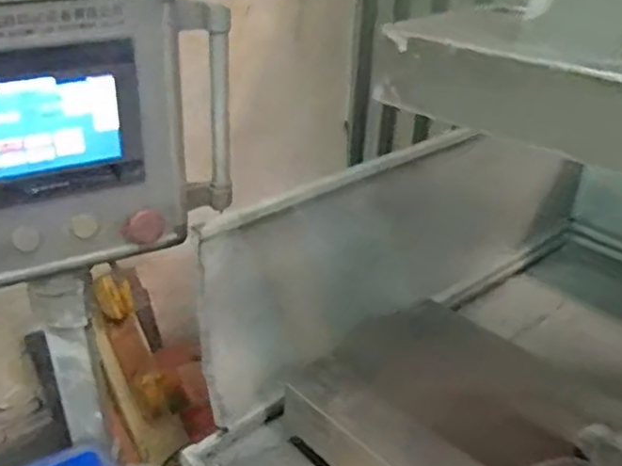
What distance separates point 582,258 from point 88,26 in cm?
86.2

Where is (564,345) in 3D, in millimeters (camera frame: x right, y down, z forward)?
(370, 172, 980)

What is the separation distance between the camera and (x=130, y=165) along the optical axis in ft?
2.100

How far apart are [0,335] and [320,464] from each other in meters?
1.092

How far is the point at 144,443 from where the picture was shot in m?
1.558

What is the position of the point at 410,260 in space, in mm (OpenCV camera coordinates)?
(128, 39, 861)

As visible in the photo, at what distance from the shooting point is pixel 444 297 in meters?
1.010

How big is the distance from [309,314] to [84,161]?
33.2cm

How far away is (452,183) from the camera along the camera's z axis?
0.819 metres

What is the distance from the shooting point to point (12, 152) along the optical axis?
562 millimetres

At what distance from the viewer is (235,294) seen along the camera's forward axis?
2.296 feet

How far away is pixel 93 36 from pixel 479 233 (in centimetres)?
60.1

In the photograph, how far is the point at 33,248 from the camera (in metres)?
0.613

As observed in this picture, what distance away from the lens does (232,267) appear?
26.80 inches

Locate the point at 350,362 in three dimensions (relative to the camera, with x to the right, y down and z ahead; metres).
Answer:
(0.039, 0.140, 0.673)

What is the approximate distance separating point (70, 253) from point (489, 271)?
683mm

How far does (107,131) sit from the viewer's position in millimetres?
608
